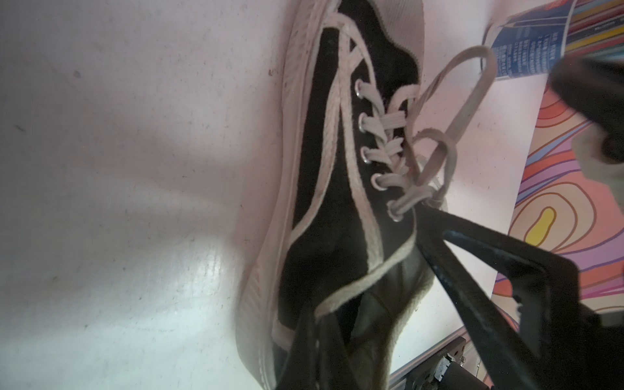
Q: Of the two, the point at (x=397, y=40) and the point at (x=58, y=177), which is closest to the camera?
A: point at (x=58, y=177)
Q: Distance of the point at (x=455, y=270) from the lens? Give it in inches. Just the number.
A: 3.5
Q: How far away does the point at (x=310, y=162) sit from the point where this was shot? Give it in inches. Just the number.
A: 3.9
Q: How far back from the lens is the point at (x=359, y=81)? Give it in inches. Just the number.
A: 3.9
